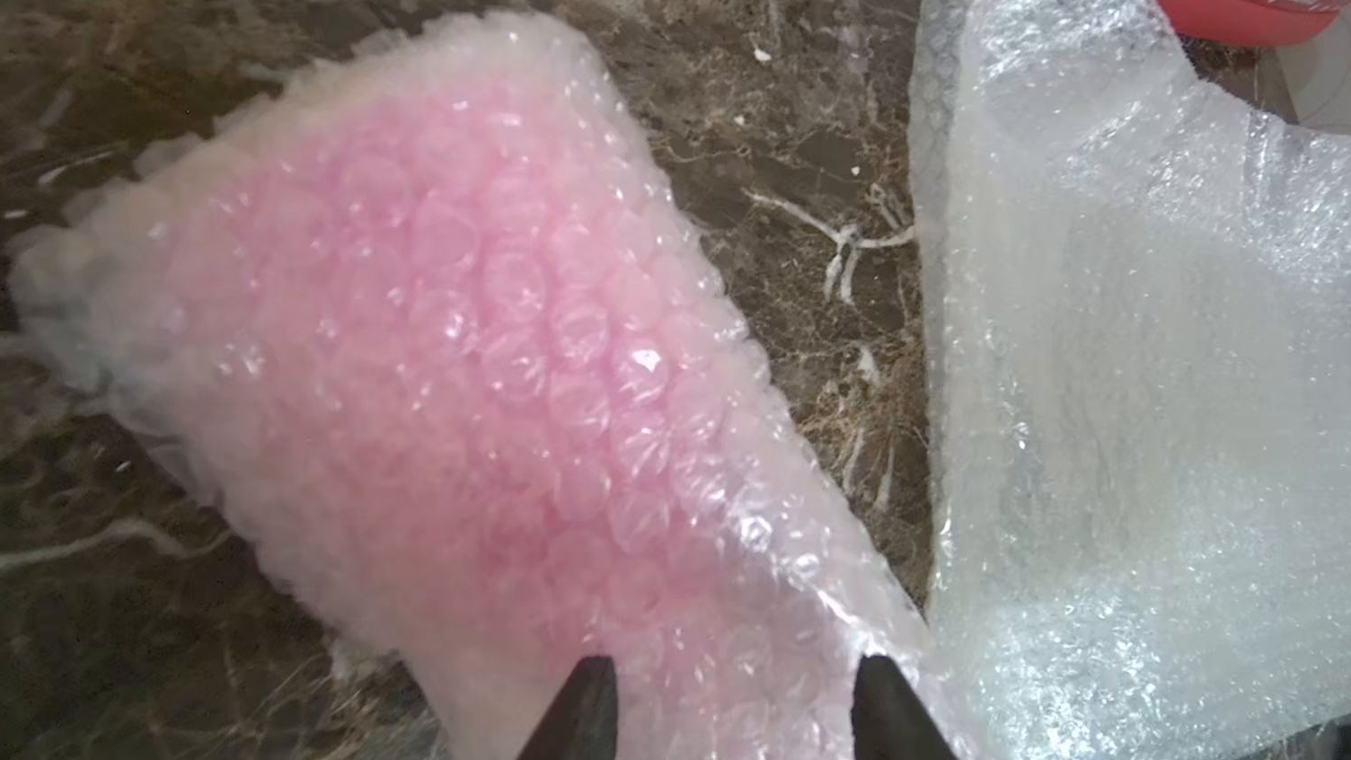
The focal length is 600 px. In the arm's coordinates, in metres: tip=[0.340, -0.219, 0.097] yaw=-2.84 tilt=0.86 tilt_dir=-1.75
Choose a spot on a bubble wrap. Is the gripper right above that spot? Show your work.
Bubble wrap: pixel (1194, 522)
Spot straight below the gripper: (588, 618)
Error right in the picture ≈ 0.286 m
Error up in the picture ≈ 0.023 m
Picture right, in the arm's axes = (cos(yaw), sin(yaw)) = (cos(-2.84), sin(-2.84)) = (-0.955, -0.297)
Picture up, in the arm's axes = (-sin(yaw), cos(yaw)) = (0.297, -0.955)
Move = error right × picture right + error up × picture up = 0.286 × (-0.955, -0.297) + 0.023 × (0.297, -0.955) = (-0.266, -0.107) m
Goal = tip + move = (0.340, -0.219) + (-0.266, -0.107) = (0.074, -0.326) m
Distance to move = √((-0.266)² + (-0.107)²) = 0.287 m
Lined up (within 0.02 m)? 0.287 ≥ 0.02, so no
